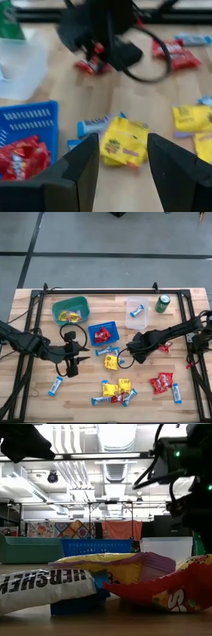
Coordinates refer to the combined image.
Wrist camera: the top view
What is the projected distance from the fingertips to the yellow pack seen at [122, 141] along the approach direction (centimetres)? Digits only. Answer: 15.8
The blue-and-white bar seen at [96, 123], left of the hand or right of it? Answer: left
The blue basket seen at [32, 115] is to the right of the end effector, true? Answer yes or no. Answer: no
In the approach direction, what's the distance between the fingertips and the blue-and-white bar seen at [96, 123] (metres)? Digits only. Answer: 0.209
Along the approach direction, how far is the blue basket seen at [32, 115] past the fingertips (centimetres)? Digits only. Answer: 20.0
